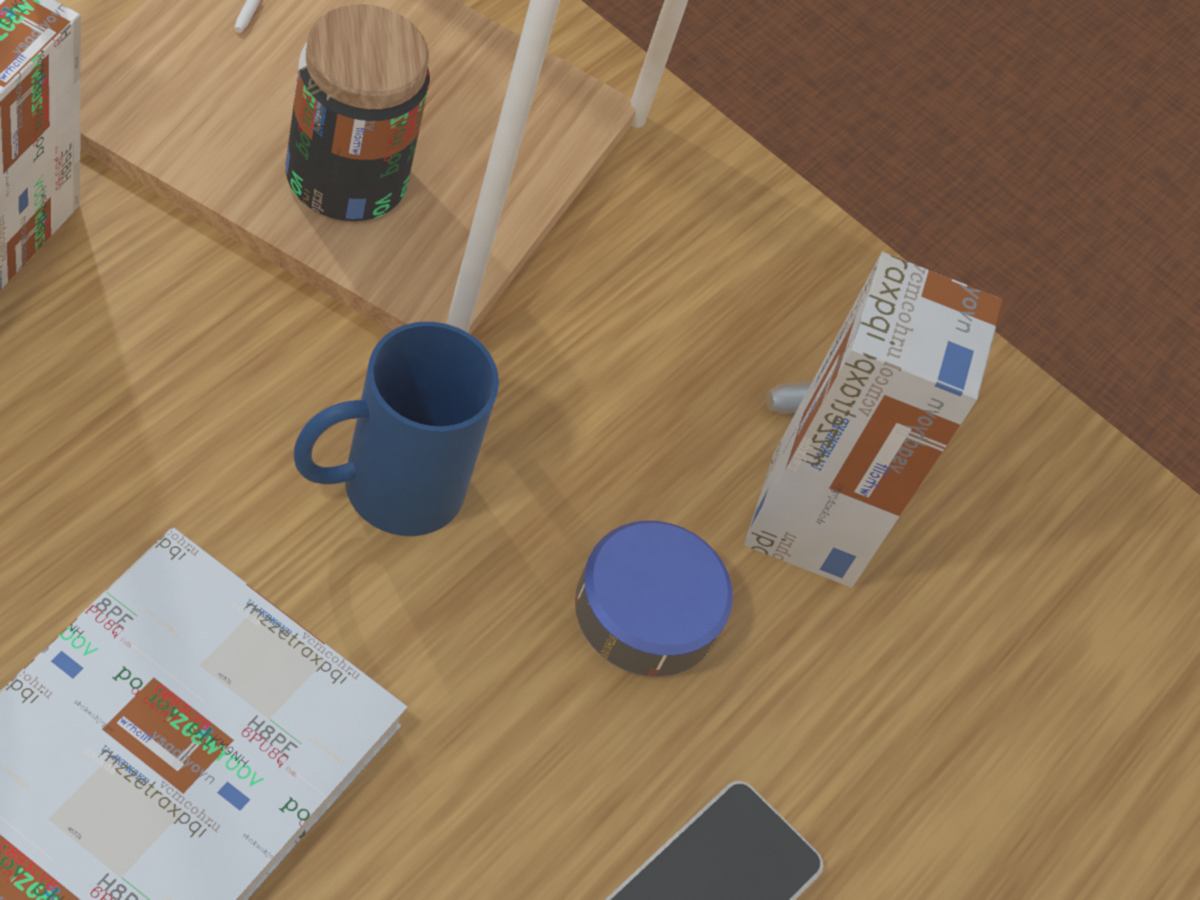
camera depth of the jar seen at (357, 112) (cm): 117.1
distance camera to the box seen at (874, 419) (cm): 108.1
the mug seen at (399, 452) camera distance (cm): 109.6
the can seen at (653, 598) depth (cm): 113.9
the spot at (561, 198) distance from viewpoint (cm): 130.2
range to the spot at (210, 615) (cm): 108.8
